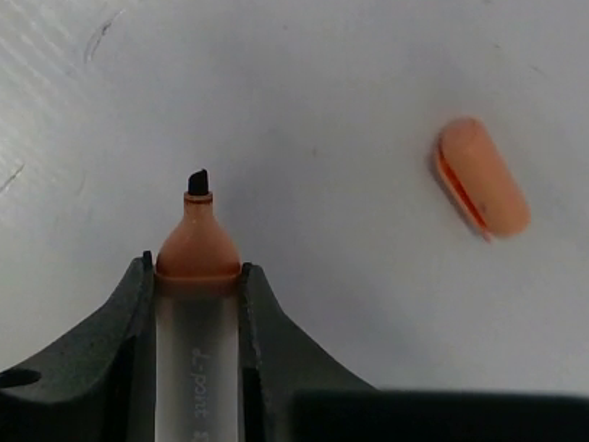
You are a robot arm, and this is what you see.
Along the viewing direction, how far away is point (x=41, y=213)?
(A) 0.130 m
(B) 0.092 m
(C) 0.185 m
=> C
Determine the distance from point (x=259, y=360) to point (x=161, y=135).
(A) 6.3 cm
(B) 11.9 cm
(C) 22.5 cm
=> B
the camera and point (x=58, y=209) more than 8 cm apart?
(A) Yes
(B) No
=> A
